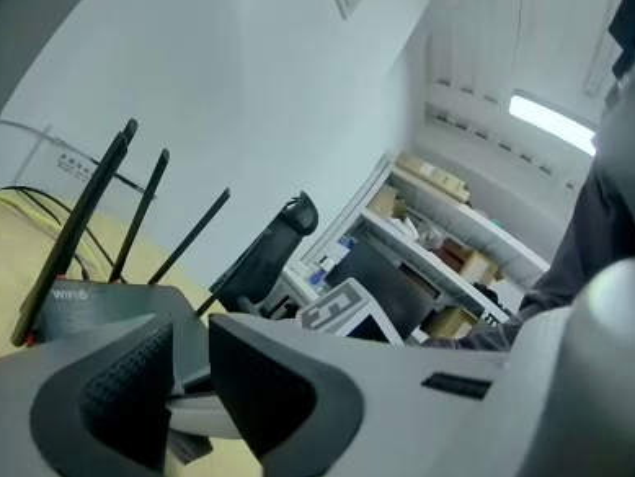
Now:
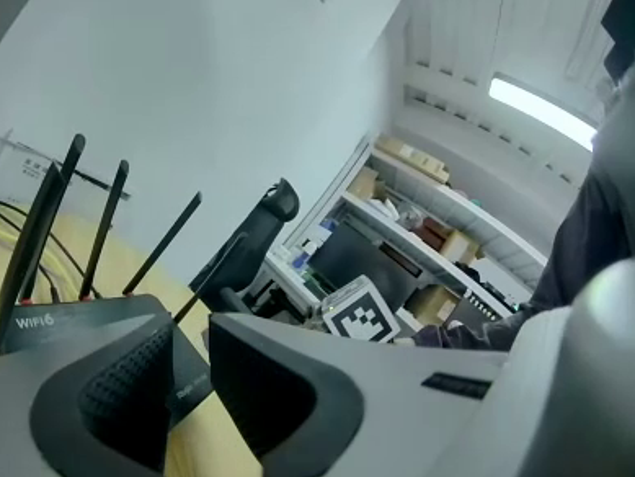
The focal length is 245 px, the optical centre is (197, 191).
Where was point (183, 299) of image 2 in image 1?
[202, 297]
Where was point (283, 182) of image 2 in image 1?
[303, 195]
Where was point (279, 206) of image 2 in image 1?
[298, 220]
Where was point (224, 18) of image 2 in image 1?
[252, 33]
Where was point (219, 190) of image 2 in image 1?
[242, 200]
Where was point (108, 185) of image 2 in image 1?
[141, 186]
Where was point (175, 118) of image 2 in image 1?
[203, 125]
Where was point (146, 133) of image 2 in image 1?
[175, 137]
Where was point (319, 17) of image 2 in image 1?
[340, 34]
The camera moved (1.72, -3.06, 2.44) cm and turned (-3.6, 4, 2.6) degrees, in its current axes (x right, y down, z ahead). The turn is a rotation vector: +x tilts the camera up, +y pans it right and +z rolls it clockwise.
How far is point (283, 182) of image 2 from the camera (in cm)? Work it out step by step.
Match in image 1: (303, 195)
Lens distortion: small
With the camera's turn undone = (303, 195) rotated by (3.6, -4, -2.6) degrees = (283, 175)
Shift in y = 175 - 182 = -7 px, too small to triangulate
Depth by eye ≈ 119.0 cm
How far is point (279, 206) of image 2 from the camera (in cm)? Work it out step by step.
Match in image 1: (298, 220)
Lens distortion: small
With the camera's turn undone = (298, 220) rotated by (3.6, -4, -2.6) degrees = (279, 200)
Shift in y = 200 - 206 = -6 px, too small to triangulate
Depth by eye ≈ 128.8 cm
